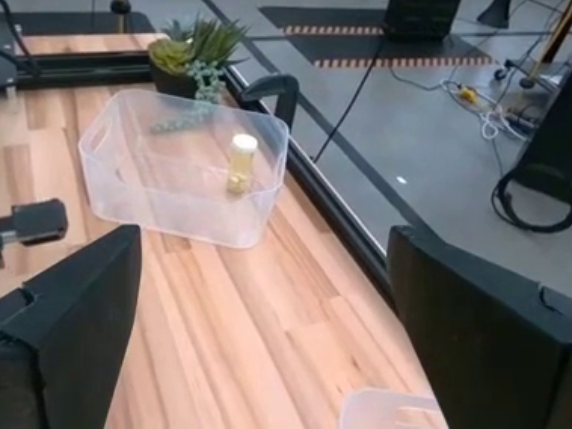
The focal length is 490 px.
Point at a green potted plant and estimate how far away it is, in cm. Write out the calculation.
Location: (189, 56)
Opposite edges: (148, 50), (231, 63)
Apparent span = sqrt((231 - 148)^2 + (63 - 50)^2) = 84 px
Actual span ≈ 11.6 cm
Distance from the camera = focal length * actual span / apparent span = 490 * 11.6 / 84 = 67.7 cm
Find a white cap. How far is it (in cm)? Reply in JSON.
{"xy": [243, 141], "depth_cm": 53.0}
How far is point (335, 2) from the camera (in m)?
3.936
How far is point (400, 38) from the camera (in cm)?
339.9
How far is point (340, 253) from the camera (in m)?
0.501
